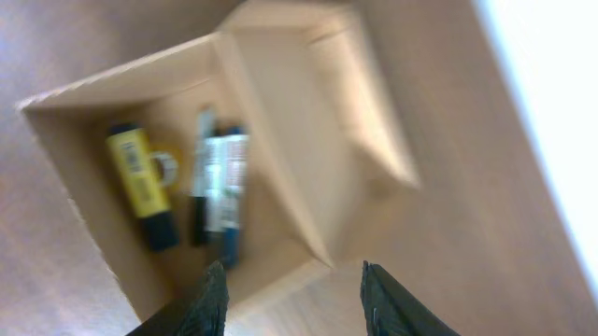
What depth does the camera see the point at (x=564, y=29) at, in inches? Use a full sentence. The camera is separated from the point at (x=564, y=29) by 13.2 in.
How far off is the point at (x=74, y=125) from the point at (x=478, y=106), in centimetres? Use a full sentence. The distance of the point at (x=478, y=106) from the point at (x=74, y=125) is about 45.3 cm.
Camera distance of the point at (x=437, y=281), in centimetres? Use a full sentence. The estimated depth of the point at (x=437, y=281) from the camera is 38.8 cm.
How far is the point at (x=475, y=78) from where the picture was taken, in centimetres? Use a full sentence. From the viewpoint of this photo, the point at (x=475, y=78) is 39.6 cm away.
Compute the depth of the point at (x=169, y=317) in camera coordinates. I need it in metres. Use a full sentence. The point at (x=169, y=317) sits 0.061 m from the camera.
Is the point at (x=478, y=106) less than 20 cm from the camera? no
